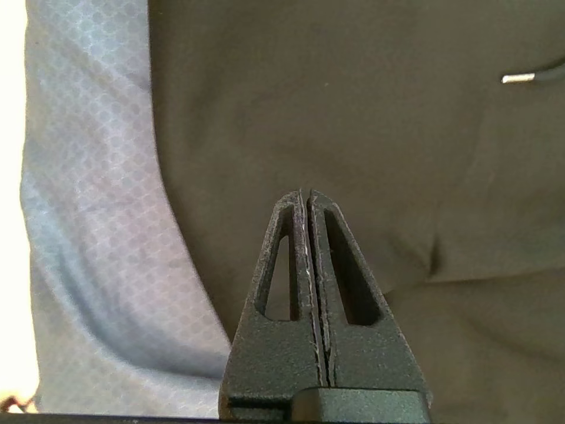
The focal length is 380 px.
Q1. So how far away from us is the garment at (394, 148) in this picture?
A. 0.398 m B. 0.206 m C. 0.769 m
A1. B.

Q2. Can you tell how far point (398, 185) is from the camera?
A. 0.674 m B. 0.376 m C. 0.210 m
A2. C.

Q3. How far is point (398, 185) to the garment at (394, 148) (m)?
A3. 0.021 m.

